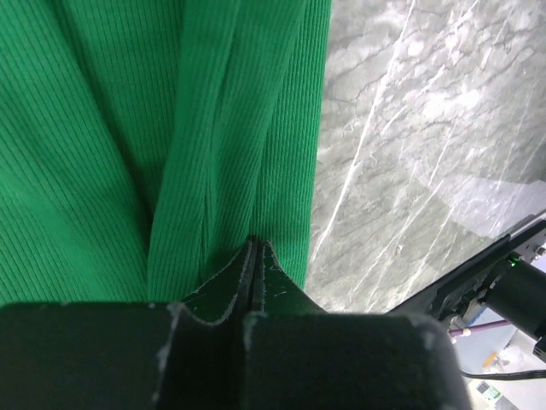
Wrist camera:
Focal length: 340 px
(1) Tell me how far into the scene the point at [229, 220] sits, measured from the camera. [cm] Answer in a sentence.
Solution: In camera coordinates, the point at [229, 220] has a depth of 13.5 cm.
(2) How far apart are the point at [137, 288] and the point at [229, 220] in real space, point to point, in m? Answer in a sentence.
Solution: In the real scene, the point at [137, 288] and the point at [229, 220] are separated by 0.046 m, point to point.
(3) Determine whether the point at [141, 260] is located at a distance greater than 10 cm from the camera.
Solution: Yes.
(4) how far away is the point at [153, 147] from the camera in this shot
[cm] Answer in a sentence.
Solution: The point at [153, 147] lies at roughly 11.2 cm from the camera.
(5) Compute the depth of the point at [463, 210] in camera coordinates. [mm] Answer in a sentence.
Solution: The point at [463, 210] is at a depth of 261 mm.
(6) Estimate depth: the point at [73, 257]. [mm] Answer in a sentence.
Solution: Measured from the camera, the point at [73, 257] is 118 mm away.
